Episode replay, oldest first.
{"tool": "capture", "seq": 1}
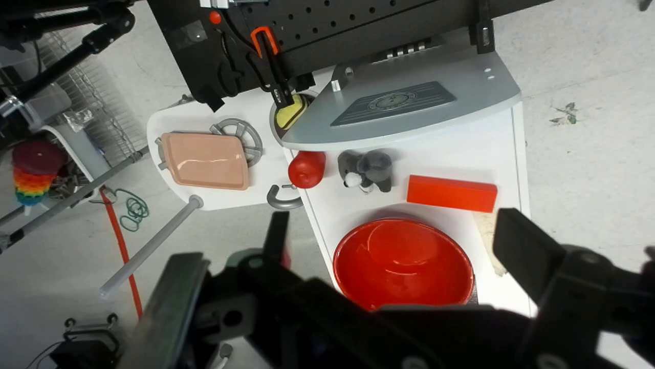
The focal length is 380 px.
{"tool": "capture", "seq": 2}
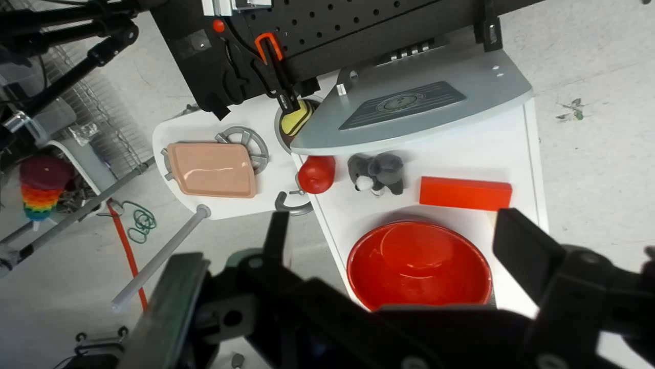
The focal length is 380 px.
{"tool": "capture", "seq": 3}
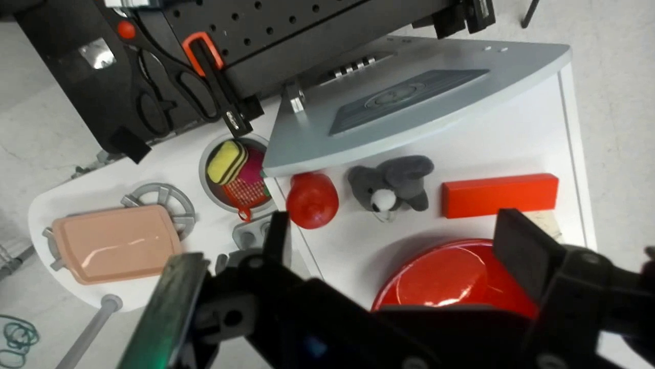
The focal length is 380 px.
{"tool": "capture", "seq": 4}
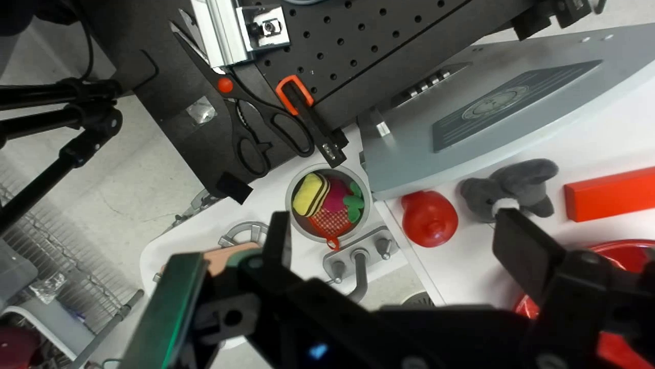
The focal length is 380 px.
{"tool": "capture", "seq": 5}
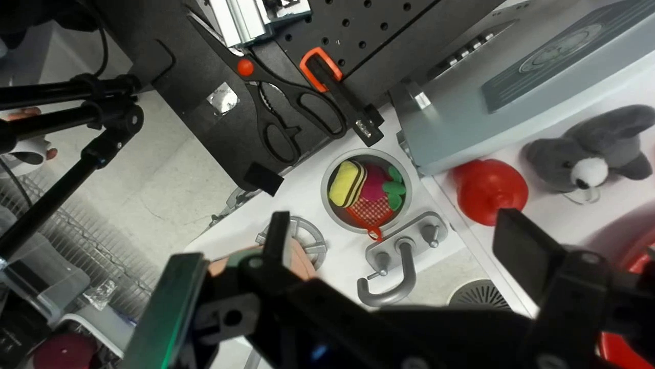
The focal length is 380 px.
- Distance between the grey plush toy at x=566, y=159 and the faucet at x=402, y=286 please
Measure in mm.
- 379 millimetres
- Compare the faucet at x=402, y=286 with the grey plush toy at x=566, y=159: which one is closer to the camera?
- the grey plush toy
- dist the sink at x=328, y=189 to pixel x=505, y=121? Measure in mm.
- 479 millimetres
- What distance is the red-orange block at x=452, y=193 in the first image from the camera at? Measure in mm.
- 406 millimetres
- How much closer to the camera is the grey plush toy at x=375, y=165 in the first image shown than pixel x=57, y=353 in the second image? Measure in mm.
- 2352 millimetres
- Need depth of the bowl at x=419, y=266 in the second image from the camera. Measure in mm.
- 480 millimetres
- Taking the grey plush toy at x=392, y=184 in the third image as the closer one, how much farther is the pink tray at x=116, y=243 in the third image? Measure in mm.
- 452 millimetres
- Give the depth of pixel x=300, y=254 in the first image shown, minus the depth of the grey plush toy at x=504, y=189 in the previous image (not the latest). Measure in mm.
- 1382 millimetres
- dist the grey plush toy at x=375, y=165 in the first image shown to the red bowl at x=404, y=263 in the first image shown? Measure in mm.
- 166 millimetres
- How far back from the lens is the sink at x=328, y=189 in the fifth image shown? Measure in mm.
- 691 millimetres
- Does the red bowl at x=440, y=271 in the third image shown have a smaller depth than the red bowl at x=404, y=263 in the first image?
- yep
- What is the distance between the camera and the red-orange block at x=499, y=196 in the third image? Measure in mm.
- 312 millimetres
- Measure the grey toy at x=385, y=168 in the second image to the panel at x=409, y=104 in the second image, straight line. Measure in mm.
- 80 millimetres
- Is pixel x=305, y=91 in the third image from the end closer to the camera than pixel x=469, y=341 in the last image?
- nope
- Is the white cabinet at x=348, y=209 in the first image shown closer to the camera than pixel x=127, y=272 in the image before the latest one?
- yep
